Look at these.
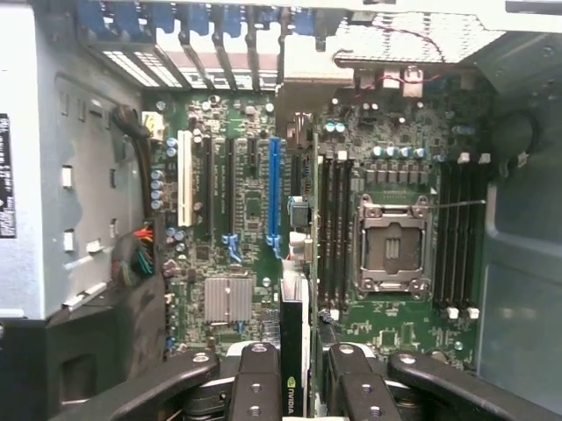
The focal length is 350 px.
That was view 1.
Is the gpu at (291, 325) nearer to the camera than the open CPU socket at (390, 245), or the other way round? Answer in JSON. {"estimate": "gpu"}
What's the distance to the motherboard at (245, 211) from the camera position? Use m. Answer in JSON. {"estimate_m": 0.328}
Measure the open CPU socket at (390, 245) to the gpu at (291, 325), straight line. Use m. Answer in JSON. {"estimate_m": 0.237}
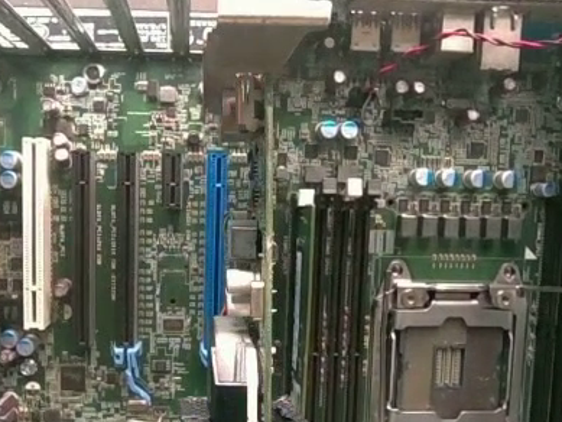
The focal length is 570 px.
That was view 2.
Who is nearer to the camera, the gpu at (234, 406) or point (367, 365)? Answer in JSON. {"estimate": "gpu at (234, 406)"}
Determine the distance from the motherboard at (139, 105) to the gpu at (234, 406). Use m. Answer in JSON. {"estimate_m": 0.175}
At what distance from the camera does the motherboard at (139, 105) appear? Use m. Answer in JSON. {"estimate_m": 0.260}
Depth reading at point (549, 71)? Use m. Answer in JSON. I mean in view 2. {"estimate_m": 0.289}
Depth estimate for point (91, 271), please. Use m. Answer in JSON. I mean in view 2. {"estimate_m": 0.255}
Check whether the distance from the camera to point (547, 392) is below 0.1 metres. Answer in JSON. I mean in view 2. {"estimate": false}
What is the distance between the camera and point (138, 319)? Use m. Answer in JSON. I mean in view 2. {"estimate_m": 0.262}
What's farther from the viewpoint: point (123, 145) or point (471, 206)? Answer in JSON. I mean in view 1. {"estimate": "point (471, 206)"}
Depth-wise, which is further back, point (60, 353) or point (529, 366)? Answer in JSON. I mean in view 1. {"estimate": "point (529, 366)"}
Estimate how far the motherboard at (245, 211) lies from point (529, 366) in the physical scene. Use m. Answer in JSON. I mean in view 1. {"estimate_m": 0.272}
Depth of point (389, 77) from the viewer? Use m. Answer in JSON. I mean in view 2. {"estimate_m": 0.273}
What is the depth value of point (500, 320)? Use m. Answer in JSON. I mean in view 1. {"estimate_m": 0.313}
